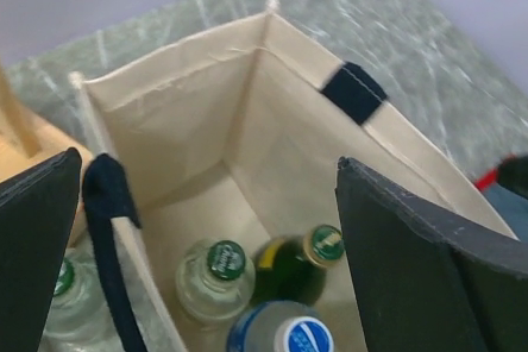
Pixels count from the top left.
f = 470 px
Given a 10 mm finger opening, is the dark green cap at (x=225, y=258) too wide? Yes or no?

Yes

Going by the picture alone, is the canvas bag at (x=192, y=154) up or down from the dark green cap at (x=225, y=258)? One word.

Up

